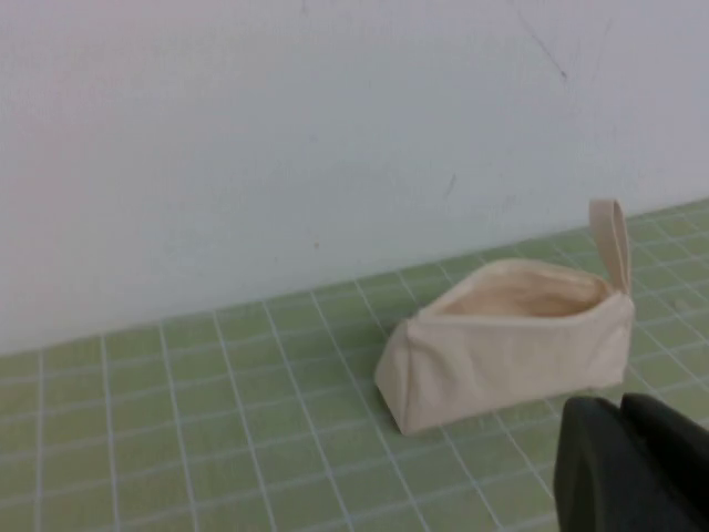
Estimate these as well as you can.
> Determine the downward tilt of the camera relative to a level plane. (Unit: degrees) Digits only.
34
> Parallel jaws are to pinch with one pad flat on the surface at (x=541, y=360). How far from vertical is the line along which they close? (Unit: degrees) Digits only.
83
